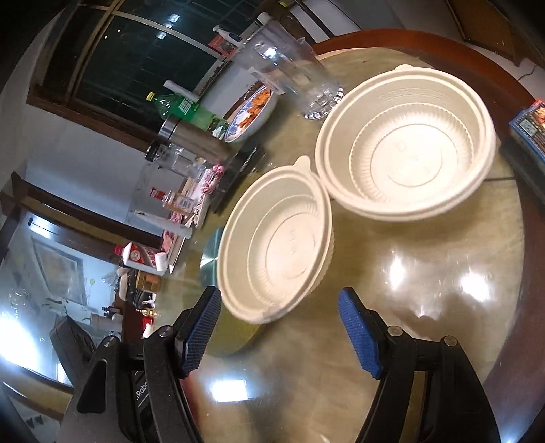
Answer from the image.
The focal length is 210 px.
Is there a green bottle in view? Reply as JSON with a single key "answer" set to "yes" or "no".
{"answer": "yes"}
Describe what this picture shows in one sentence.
Two pale bowls sit on a shiny round table in front of a black gripper, with a glass pitcher, bottles, jars and a dish of orange food behind them.
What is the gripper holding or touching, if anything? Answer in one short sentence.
The gripper doesn't appear to be holding anything.
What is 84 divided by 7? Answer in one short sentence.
84 divided by 7 is 12.
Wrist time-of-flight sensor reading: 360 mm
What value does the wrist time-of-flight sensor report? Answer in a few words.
360 mm
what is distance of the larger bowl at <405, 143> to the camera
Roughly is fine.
15cm
